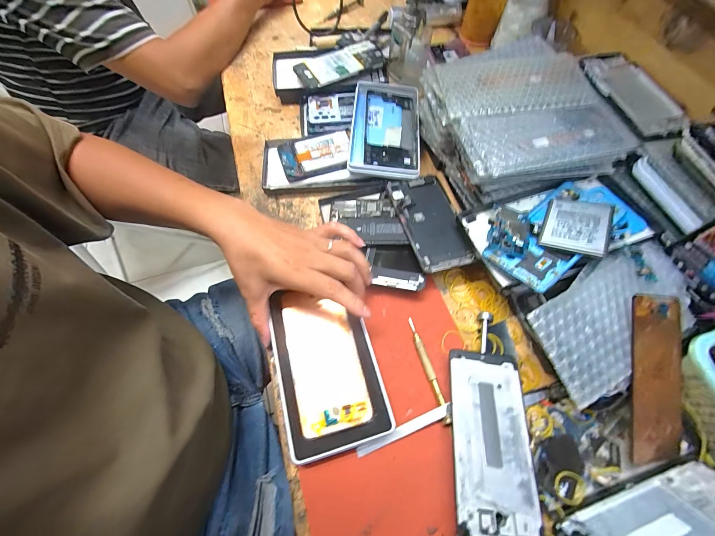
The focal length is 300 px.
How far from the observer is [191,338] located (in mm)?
420

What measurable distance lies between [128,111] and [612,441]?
1.013 m

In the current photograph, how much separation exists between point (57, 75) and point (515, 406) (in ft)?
2.920

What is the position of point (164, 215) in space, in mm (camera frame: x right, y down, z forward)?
(-208, -56, 324)

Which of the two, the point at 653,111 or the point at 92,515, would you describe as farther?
the point at 653,111

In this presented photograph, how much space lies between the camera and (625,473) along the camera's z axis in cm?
28.2

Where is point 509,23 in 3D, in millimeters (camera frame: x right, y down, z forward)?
(256, -415, 512)

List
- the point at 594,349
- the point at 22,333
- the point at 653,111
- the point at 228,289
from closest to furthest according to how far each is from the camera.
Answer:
the point at 22,333 < the point at 594,349 < the point at 653,111 < the point at 228,289

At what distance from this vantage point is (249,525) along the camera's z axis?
40.2 centimetres

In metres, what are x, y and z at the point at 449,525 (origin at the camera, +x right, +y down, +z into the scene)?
(0.081, 0.227, 0.265)

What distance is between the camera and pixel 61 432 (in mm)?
211

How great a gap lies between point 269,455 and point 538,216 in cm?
49.2

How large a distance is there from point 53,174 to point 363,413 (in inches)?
15.27

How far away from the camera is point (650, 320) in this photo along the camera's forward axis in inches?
11.03

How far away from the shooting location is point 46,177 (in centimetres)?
29.3

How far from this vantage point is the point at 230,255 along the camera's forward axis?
0.307 meters

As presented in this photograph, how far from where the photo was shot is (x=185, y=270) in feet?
3.870

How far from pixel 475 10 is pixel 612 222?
0.499 metres

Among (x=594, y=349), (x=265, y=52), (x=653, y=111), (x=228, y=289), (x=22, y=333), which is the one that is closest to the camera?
(x=22, y=333)

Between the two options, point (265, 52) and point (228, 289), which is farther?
point (265, 52)

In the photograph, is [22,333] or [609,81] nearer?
[22,333]

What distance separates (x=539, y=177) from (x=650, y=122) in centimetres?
15.9

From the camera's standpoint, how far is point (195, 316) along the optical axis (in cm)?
47.6
